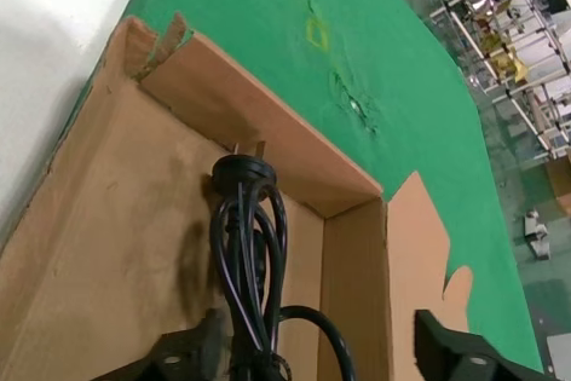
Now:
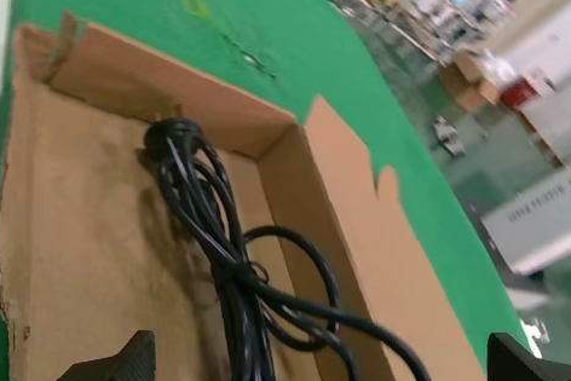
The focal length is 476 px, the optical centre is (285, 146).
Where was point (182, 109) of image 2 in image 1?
[264, 147]
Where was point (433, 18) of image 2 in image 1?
[559, 107]
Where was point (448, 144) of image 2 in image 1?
[534, 242]
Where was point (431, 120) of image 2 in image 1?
[523, 211]
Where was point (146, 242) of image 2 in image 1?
[176, 282]
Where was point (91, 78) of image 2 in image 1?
[182, 88]
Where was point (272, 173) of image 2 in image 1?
[337, 241]
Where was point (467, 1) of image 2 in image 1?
out of view
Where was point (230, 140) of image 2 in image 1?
[304, 192]
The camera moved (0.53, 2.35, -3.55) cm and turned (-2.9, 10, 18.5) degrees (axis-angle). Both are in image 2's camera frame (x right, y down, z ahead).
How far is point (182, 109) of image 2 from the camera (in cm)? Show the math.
Same point in image 1: (264, 147)
Lens distortion: small
With the camera's turn undone = (264, 147) rotated by (2.9, -10, -18.5) degrees = (178, 143)
Disparity in y = 143 - 109 = 34 px
Pixels from centre = 143 - 146 = -3 px
Depth = (focal length × move down - pixels from centre × move ahead) / disparity = (476 × 2.35 - (-3) × (-3.55)) / 34 = (1118.6 - 10.65) / 34 = 1107.95 / 34 = 32.6 cm
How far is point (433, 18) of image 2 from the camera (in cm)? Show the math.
Same point in image 1: (559, 107)
Lens distortion: small
With the camera's turn undone = (559, 107) rotated by (2.9, -10, -18.5) degrees = (433, 20)
Disparity in y = 20 - 18 = 2 px, too small to triangulate
Estimated depth ≈ 546.0 cm
